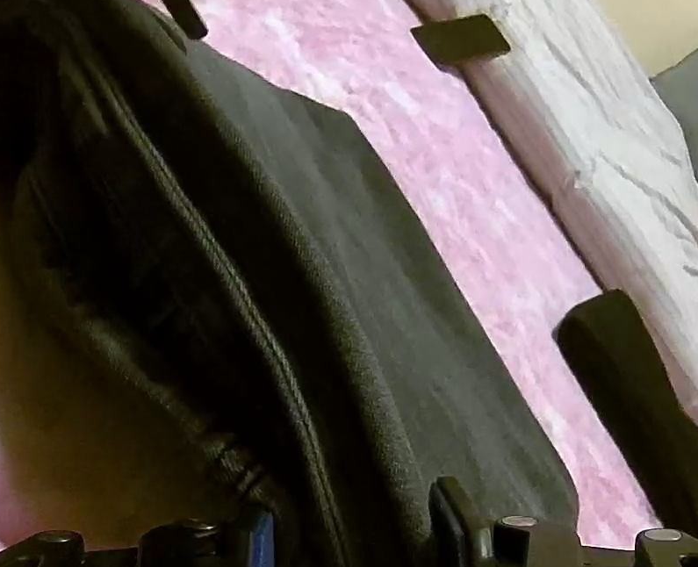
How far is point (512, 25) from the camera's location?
86.0 centimetres

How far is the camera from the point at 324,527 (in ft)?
0.384

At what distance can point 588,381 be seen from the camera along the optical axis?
1.913 feet

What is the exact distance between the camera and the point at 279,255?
12.6 cm

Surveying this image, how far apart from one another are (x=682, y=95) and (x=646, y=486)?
54.14 inches

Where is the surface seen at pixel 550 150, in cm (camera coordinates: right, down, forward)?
(27.7, -18.7, 86.1)

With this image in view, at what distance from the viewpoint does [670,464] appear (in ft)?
1.794

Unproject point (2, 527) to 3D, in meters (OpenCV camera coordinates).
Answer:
(-0.091, 0.062, 0.144)

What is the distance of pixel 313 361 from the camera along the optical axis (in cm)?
12.2

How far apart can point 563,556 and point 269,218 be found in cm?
8.1

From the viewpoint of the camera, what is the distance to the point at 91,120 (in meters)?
0.130

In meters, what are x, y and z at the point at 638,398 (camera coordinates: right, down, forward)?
(0.273, 0.104, 0.563)

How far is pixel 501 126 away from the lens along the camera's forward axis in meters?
0.880

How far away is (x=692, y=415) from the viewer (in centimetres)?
88.4
